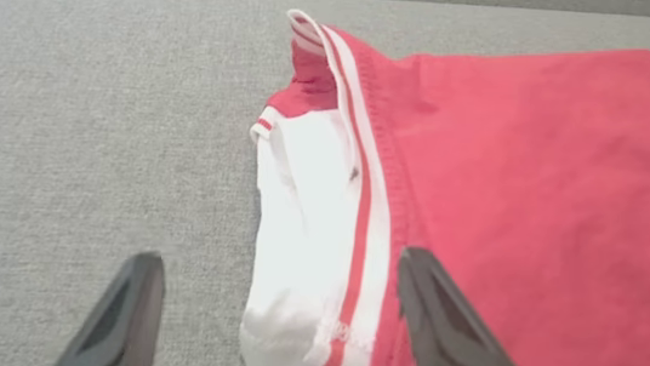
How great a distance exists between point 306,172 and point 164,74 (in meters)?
0.135

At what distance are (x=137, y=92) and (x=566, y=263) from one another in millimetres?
194

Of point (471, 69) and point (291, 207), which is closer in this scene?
point (291, 207)

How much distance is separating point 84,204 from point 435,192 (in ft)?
0.406

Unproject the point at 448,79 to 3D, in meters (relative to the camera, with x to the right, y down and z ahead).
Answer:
(0.046, -0.039, 0.231)

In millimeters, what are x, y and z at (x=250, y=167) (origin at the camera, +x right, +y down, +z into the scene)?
(-29, -6, 232)

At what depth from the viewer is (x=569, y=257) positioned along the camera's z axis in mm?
171

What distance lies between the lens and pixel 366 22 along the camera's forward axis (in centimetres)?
35.9

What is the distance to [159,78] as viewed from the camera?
28.2 cm

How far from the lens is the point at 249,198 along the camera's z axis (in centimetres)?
21.9

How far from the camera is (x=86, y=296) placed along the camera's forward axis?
0.588ft

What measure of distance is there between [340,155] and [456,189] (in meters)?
0.038

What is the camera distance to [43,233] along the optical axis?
0.647ft

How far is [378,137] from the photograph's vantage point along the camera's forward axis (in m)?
0.199

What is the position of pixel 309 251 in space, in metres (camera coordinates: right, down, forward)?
(-0.004, 0.019, 0.166)

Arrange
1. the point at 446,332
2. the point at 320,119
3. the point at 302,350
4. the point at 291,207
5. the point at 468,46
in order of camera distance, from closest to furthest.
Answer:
the point at 446,332
the point at 302,350
the point at 291,207
the point at 320,119
the point at 468,46

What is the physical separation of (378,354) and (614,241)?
0.259 ft

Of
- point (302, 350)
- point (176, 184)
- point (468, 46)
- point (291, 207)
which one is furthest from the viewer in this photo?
point (468, 46)

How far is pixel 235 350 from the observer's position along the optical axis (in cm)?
17.1

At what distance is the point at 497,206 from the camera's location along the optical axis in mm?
181

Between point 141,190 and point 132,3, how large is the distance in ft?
0.647

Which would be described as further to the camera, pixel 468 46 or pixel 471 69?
pixel 468 46

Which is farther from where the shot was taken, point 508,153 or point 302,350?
point 508,153
